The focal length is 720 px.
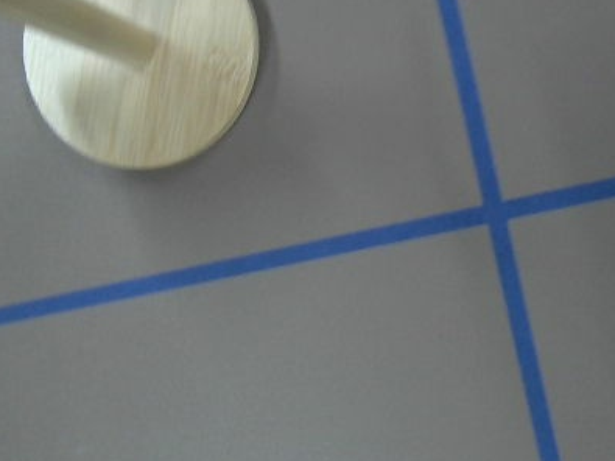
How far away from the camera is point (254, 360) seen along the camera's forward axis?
0.392 metres

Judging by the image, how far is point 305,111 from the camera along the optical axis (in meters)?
0.379

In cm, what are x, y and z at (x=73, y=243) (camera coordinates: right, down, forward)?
(-12.7, 0.7, 41.2)

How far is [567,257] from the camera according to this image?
0.353 meters

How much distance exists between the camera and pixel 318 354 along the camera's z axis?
0.384m

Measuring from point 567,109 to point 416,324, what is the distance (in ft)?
0.436

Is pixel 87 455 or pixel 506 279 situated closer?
pixel 506 279

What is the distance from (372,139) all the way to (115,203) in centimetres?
14.4

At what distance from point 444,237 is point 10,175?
0.241m

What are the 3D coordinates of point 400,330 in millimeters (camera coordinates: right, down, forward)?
(49, 52, 374)

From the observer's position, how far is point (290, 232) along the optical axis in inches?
15.13

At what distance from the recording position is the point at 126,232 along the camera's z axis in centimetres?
40.5

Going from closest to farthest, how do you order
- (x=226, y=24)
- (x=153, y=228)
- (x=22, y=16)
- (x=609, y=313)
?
1. (x=22, y=16)
2. (x=609, y=313)
3. (x=226, y=24)
4. (x=153, y=228)

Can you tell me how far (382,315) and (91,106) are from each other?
0.187m

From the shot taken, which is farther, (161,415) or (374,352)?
(161,415)

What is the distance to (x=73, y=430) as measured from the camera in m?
0.417

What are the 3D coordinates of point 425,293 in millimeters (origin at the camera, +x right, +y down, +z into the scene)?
(61, 33, 370)

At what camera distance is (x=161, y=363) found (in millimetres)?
404

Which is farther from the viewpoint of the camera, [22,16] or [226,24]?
[226,24]

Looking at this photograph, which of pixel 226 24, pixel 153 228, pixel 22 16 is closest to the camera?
pixel 22 16

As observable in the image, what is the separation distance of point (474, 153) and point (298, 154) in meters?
0.091

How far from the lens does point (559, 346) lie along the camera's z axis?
35.6 centimetres

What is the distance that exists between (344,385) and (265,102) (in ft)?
0.508
